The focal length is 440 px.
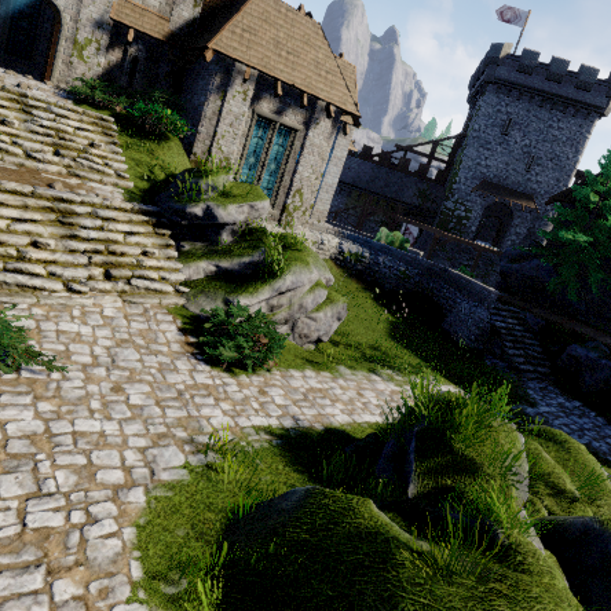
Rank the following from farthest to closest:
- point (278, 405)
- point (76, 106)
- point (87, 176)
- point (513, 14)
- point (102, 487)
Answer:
point (513, 14) → point (76, 106) → point (87, 176) → point (278, 405) → point (102, 487)

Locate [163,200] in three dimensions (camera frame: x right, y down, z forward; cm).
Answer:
(-401, -303, 1233)

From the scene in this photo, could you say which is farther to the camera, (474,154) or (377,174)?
(377,174)

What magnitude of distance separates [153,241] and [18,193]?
3.04 metres

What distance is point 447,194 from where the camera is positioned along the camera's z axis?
4023 cm

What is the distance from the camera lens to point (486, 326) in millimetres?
18854

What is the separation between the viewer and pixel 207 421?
748 centimetres

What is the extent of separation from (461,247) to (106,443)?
129 ft

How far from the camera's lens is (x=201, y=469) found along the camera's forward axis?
21.0 ft

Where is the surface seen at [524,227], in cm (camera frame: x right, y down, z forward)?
(2035, -731, 3945)

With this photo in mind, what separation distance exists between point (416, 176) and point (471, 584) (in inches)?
1673

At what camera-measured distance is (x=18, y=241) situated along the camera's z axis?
29.5 ft

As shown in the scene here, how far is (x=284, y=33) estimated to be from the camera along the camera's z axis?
1634 centimetres

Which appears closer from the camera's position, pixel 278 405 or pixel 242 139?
pixel 278 405

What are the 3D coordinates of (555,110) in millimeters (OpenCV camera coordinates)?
(22199, -17323, 36505)

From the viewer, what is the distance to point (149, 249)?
11.0m

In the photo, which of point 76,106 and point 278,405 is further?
point 76,106

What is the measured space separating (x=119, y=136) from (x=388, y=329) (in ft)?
39.5

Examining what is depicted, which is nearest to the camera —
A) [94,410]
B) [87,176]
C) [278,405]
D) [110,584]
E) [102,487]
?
[110,584]

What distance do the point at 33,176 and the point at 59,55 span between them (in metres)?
7.27

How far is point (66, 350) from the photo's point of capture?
7.83 m

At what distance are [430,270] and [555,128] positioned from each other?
86.3 feet

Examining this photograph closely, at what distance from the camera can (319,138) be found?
713 inches
